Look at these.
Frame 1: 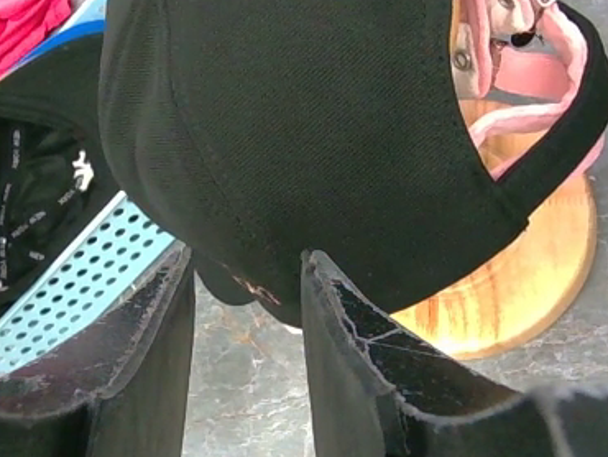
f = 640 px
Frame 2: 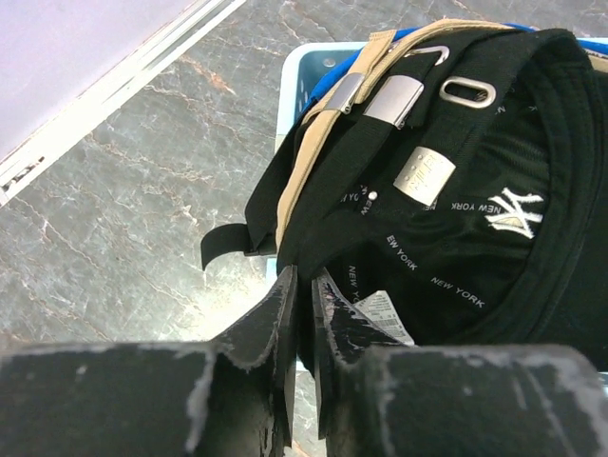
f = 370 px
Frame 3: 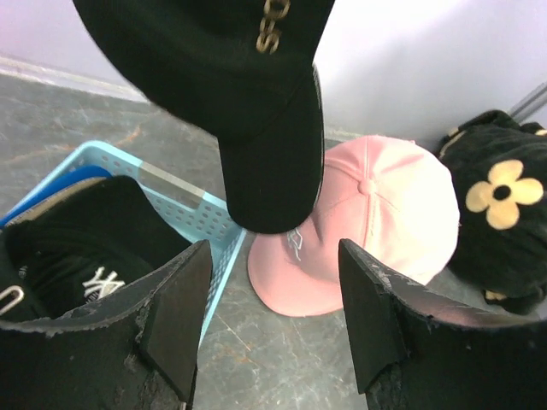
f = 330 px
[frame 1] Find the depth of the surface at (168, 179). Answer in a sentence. The surface at (168, 179) has a depth from the camera of 20.8cm.
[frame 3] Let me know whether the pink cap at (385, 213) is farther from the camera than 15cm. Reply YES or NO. YES
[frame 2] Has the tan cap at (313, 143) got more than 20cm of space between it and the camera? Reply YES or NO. NO
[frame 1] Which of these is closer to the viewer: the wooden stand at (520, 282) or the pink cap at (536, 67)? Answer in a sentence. For the wooden stand at (520, 282) versus the pink cap at (536, 67), closer to the camera is the pink cap.
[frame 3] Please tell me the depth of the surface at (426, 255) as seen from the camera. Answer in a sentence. From where the picture was taken, the surface at (426, 255) is about 32.3cm away.
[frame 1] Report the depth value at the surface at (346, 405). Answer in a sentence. The range from the camera to the surface at (346, 405) is 8.2cm.
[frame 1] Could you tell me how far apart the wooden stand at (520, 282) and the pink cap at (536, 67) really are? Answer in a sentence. The distance separating the wooden stand at (520, 282) and the pink cap at (536, 67) is roughly 15.0cm.
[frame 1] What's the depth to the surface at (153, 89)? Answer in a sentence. Seen from the camera, the surface at (153, 89) lies at a depth of 20.3cm.
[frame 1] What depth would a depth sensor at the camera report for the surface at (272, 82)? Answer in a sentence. Relative to the camera, the surface at (272, 82) sits at a depth of 18.4cm.
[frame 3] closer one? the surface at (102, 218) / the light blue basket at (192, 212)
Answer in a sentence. Of the surface at (102, 218) and the light blue basket at (192, 212), the lower depth value goes to the surface at (102, 218).
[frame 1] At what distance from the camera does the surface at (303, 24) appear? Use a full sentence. The distance from the camera to the surface at (303, 24) comes out to 17.9cm.
